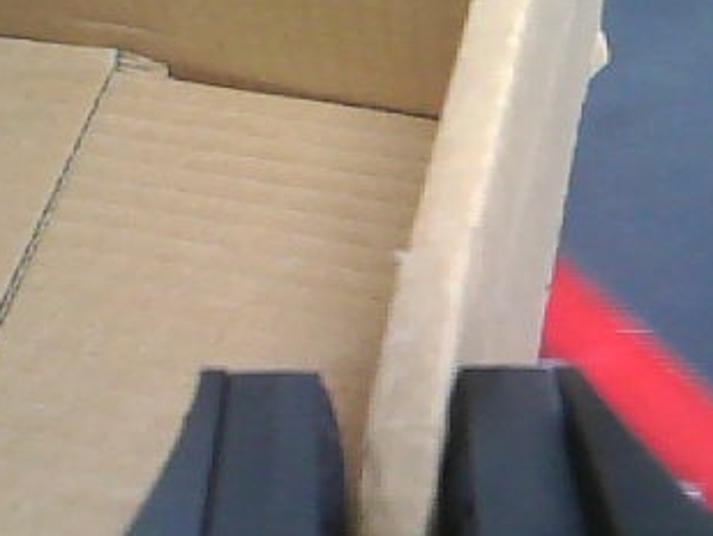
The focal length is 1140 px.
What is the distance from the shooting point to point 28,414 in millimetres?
314

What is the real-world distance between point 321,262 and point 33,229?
8.9cm

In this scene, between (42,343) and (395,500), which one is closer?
(395,500)

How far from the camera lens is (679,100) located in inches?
23.73

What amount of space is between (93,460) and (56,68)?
135 mm

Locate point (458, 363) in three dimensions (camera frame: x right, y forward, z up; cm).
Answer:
(0.9, 10.6, -0.9)

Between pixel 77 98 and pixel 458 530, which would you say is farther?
pixel 77 98

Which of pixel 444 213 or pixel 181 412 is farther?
pixel 181 412

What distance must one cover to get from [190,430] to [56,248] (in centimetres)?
25.8

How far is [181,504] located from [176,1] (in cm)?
25.7

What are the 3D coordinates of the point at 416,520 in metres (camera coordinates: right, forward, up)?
(0.005, 0.097, -0.021)

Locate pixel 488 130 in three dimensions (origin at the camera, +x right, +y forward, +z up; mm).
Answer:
(13, 110, 13)

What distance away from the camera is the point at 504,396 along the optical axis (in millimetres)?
102

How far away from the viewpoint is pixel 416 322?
10.6 cm

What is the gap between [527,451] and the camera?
96 mm

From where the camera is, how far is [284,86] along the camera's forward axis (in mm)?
365

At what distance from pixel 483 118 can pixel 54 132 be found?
0.280 metres

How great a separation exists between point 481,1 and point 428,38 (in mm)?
223

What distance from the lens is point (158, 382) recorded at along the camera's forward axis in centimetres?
31.3

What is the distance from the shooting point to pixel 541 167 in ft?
0.522

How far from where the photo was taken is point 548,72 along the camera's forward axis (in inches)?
5.78
